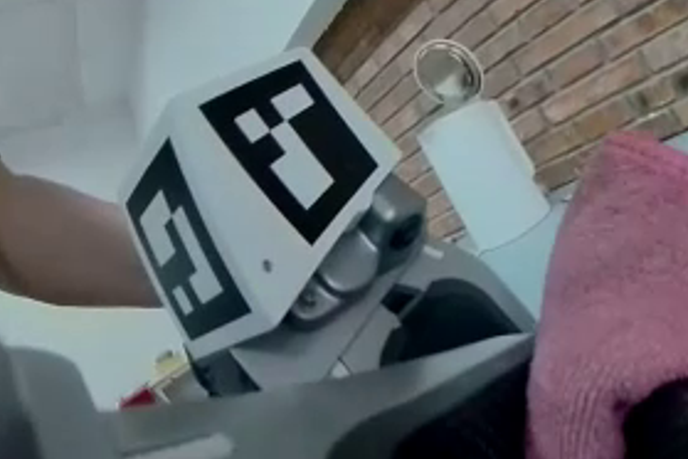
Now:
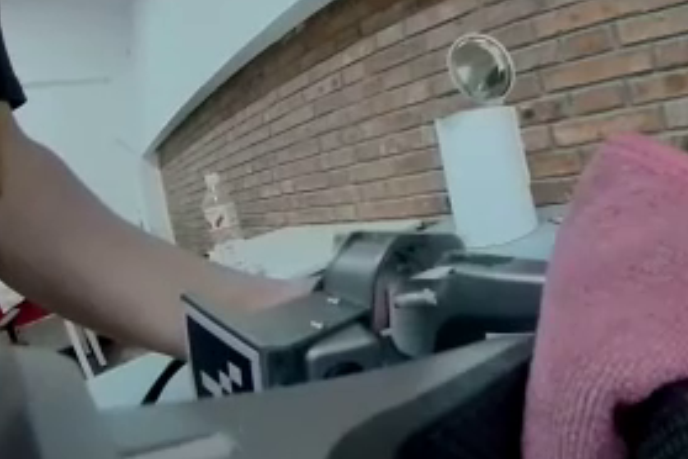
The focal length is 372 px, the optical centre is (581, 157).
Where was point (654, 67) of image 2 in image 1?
[620, 14]
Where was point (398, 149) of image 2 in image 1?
[411, 176]
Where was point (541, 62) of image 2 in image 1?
[509, 48]
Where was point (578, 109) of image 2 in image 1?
[560, 82]
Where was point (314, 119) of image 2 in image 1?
hidden
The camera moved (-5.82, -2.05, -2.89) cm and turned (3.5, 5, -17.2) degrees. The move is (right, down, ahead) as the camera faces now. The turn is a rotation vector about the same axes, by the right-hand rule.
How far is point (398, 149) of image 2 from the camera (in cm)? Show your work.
Match in image 1: (411, 176)
Lens distortion: too large to triangulate
Depth ~ 93.6 cm
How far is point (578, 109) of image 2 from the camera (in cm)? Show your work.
Match in image 1: (560, 82)
Lens distortion: small
Corrected for the turn = (560, 82) rotated by (-3.5, -5, 17.2) degrees = (548, 97)
Disparity in x = 548 - 578 = -30 px
Pixels from centre = 548 - 581 = -33 px
Depth = (focal length * move right - pixels from centre * move ahead) / disparity = (372 * (-5.82) - (-33) * (-2.89)) / (-30) = (-2165.04 - 95.37) / (-30) = -2260.41 / (-30) = 75.3 cm
